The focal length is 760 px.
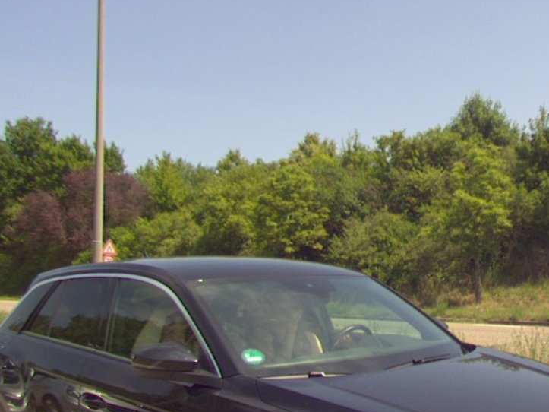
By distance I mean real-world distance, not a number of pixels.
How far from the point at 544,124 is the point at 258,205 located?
1618 centimetres

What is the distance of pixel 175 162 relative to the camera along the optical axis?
6186 centimetres

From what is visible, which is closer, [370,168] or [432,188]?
[432,188]

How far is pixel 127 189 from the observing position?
52077 millimetres

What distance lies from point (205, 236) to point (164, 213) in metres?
12.2

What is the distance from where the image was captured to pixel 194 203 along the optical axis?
170 ft

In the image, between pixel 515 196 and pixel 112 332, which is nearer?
pixel 112 332

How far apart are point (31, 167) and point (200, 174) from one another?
12.3 meters

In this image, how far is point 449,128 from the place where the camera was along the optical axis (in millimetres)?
39659

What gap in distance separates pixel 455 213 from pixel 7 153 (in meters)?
38.9

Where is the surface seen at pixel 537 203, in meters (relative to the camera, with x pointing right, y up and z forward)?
(10.36, 0.15, 28.71)

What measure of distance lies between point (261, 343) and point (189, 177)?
58433 millimetres

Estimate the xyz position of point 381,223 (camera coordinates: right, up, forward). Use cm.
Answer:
(489, -78, 3395)

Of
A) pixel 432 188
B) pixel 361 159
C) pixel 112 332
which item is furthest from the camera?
pixel 361 159

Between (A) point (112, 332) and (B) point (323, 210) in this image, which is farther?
(B) point (323, 210)

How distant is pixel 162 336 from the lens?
389 cm

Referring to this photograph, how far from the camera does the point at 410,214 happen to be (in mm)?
35846

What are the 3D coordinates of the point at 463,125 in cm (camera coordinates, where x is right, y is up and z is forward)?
(1030, 431, 4050)

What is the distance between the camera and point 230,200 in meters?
41.7

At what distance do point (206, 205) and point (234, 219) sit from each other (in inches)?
304

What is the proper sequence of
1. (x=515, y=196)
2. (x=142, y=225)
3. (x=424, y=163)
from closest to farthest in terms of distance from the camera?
(x=515, y=196)
(x=424, y=163)
(x=142, y=225)

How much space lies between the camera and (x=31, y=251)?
195ft

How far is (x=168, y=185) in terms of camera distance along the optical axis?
2019 inches
